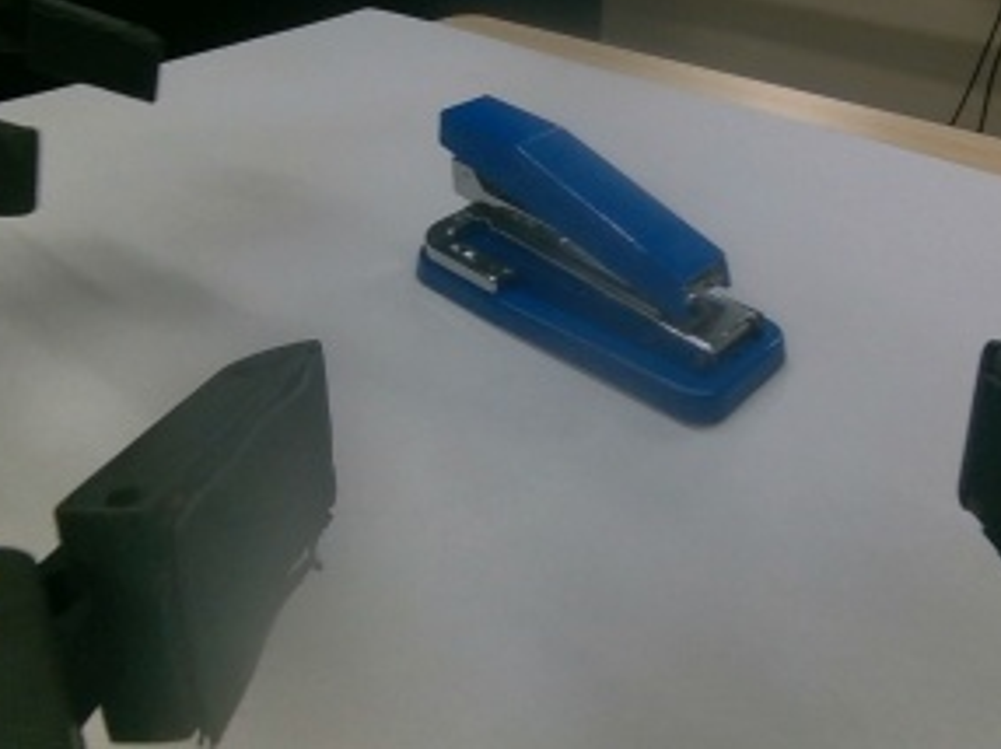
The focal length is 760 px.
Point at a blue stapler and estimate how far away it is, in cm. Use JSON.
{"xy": [565, 257], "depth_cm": 24.8}
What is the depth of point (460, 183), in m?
0.276
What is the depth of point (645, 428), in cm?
21.7
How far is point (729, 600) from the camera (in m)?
0.172
